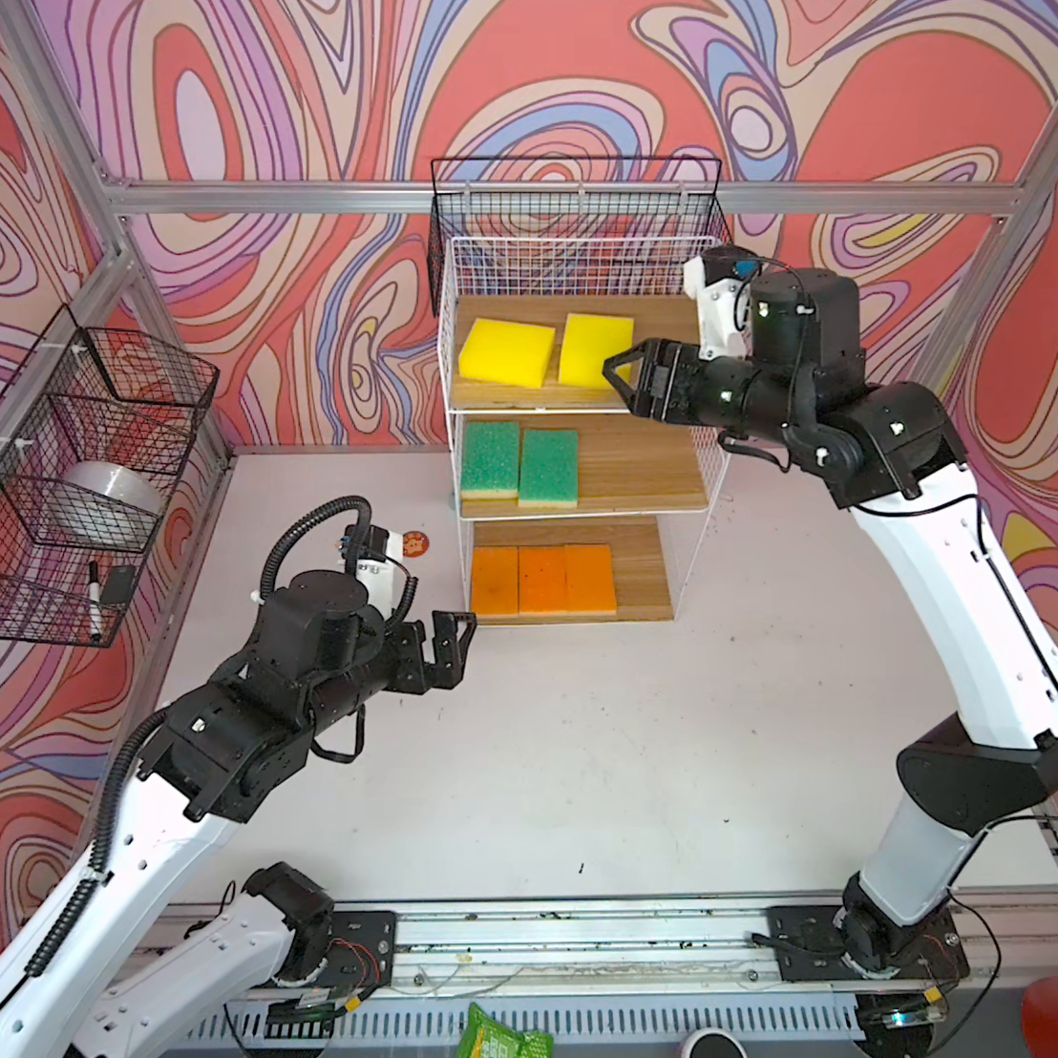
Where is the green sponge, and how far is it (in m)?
(492, 458), 0.852 m
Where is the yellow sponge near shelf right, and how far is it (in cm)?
(494, 350), 71.8 cm
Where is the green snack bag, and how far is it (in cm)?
(484, 1036), 68.3 cm
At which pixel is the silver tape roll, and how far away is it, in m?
(115, 493), 0.734 m
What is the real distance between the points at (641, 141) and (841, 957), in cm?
98.5
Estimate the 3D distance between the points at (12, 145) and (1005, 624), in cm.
104.8
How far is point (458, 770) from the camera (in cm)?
90.1
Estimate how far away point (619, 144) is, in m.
0.913
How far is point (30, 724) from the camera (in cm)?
78.9
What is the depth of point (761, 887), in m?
0.790
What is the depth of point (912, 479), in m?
0.444
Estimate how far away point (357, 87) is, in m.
0.850
